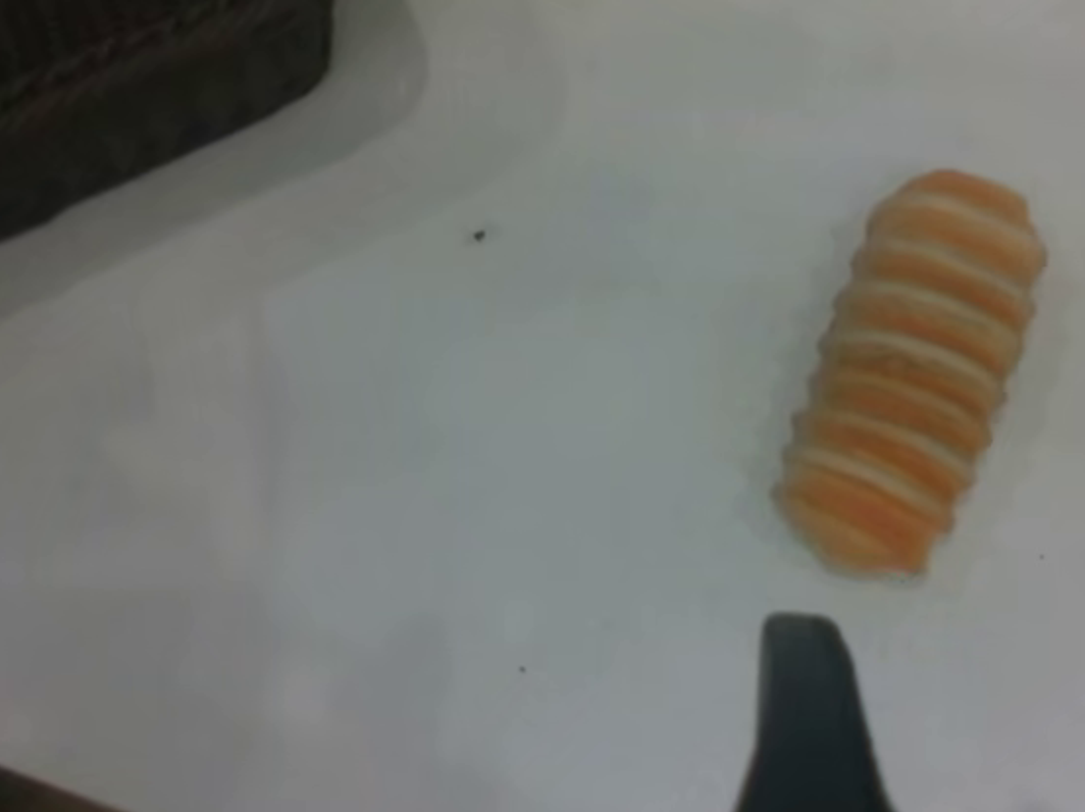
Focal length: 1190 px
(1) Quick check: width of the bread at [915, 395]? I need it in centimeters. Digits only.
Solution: 6.2
